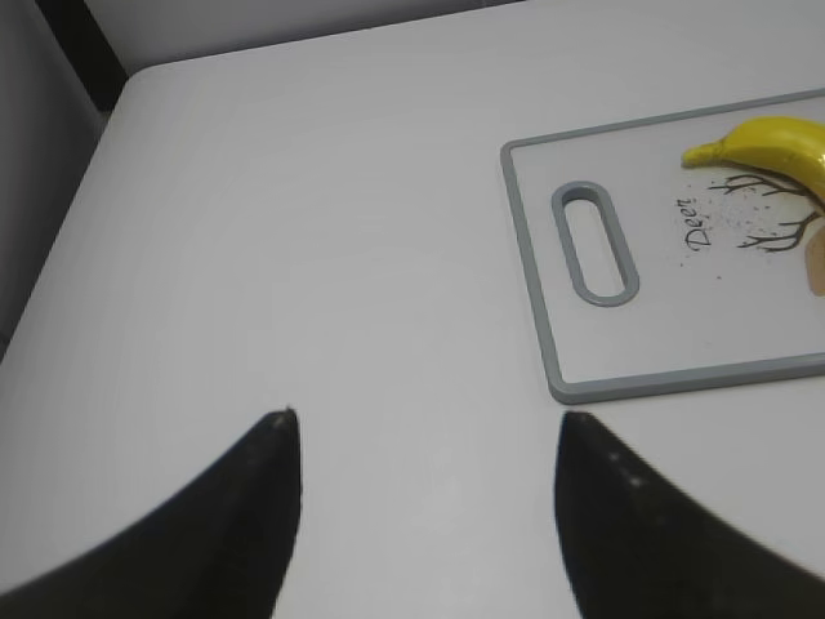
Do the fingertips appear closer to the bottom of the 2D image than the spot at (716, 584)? no
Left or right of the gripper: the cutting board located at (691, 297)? right
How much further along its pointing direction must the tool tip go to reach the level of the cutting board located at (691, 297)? 26.1 centimeters
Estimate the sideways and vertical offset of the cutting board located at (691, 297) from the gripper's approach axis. 16.4 centimeters right, then 6.7 centimeters down
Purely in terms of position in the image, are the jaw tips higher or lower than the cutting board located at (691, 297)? lower
